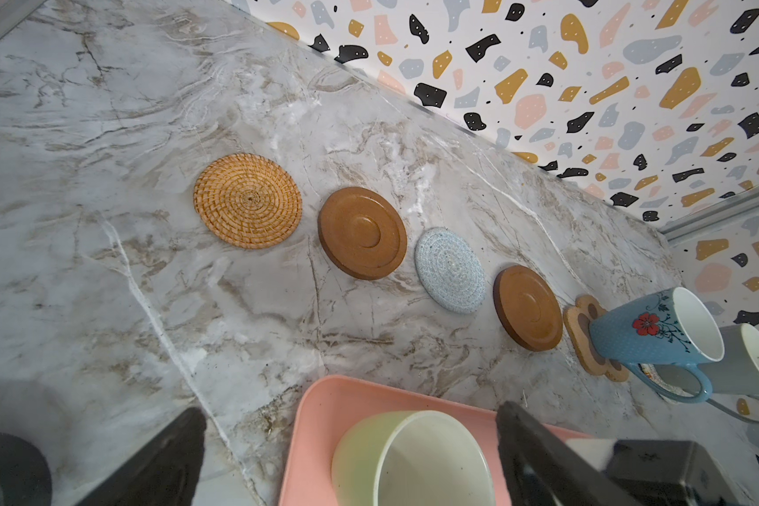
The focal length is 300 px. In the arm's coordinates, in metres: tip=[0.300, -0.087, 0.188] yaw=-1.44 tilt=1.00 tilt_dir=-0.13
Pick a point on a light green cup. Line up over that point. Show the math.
Light green cup: pixel (408, 459)
Going straight down, the gripper lands at: (262, 425)
Gap right in the image ≈ 0.109 m
Gap up in the image ≈ -0.022 m
Image right, in the arm's axes = (cos(yaw), sin(yaw)) = (cos(-1.44), sin(-1.44)) = (0.130, -0.991)
Image up, in the arm's axes = (-sin(yaw), cos(yaw)) = (0.991, 0.130)
Move = gap right × image right + gap up × image up = 0.109 × (0.130, -0.991) + (-0.022) × (0.991, 0.130) = (-0.008, -0.111) m
New position = tip + move = (0.300, -0.087) + (-0.008, -0.111) = (0.292, -0.198) m
Length of the move = √((-0.008)² + (-0.111)²) = 0.111 m
Lined up before moving (within 0.02 m)? 0.111 ≥ 0.02, so no
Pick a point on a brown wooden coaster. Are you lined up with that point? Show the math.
Brown wooden coaster: pixel (361, 225)
Going straight down, the gripper lands at: (262, 425)
Gap right in the image ≈ 0.087 m
Gap up in the image ≈ 0.191 m
Image right, in the arm's axes = (cos(yaw), sin(yaw)) = (cos(-1.44), sin(-1.44)) = (0.130, -0.991)
Image up, in the arm's axes = (-sin(yaw), cos(yaw)) = (0.991, 0.130)
Move = gap right × image right + gap up × image up = 0.087 × (0.130, -0.991) + 0.191 × (0.991, 0.130) = (0.201, -0.061) m
New position = tip + move = (0.300, -0.087) + (0.201, -0.061) = (0.501, -0.148) m
Length of the move = √(0.201² + (-0.061)²) = 0.210 m
Lined up (within 0.02 m)? 0.210 ≥ 0.02, so no
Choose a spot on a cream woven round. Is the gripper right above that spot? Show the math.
Cream woven round: pixel (246, 196)
Going straight down, the gripper lands at: (262, 425)
Gap right in the image ≈ -0.043 m
Gap up in the image ≈ 0.196 m
Image right, in the arm's axes = (cos(yaw), sin(yaw)) = (cos(-1.44), sin(-1.44)) = (0.130, -0.991)
Image up, in the arm's axes = (-sin(yaw), cos(yaw)) = (0.991, 0.130)
Move = gap right × image right + gap up × image up = -0.043 × (0.130, -0.991) + 0.196 × (0.991, 0.130) = (0.189, 0.068) m
New position = tip + move = (0.300, -0.087) + (0.189, 0.068) = (0.489, -0.019) m
Length of the move = √(0.189² + 0.068²) = 0.201 m
Lined up (within 0.02 m)? 0.201 ≥ 0.02, so no
